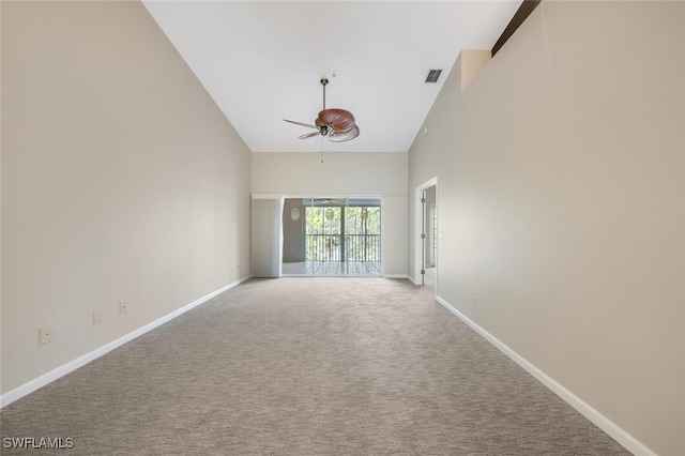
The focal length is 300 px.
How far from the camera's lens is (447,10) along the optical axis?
129 inches

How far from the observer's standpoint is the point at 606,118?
5.58ft

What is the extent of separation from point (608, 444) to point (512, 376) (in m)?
0.74

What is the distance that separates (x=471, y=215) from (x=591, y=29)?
2.06 metres

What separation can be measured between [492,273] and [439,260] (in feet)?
5.50

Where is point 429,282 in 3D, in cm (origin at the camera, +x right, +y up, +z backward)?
(196, -122, -666)

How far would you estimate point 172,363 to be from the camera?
2.52m

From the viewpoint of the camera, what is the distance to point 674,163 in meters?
1.35

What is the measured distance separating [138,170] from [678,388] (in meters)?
4.38

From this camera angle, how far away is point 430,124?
17.2 feet

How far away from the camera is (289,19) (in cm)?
349

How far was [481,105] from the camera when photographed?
329 centimetres

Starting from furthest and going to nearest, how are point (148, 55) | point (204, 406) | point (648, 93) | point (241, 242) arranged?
1. point (241, 242)
2. point (148, 55)
3. point (204, 406)
4. point (648, 93)

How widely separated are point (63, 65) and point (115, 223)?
1.35 meters

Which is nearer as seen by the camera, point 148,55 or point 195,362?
point 195,362

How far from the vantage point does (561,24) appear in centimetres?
207

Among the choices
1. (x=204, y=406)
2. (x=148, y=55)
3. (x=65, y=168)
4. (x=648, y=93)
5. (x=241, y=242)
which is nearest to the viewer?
(x=648, y=93)

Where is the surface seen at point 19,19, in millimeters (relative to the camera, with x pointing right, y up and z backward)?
(-2201, 1420, -2020)

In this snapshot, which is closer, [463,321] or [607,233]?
[607,233]

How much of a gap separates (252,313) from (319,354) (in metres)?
1.76

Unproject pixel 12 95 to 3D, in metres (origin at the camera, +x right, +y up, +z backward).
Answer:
(-2.18, 0.87, -1.96)

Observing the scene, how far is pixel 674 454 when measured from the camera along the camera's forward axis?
1.34 m

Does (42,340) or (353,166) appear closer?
(42,340)
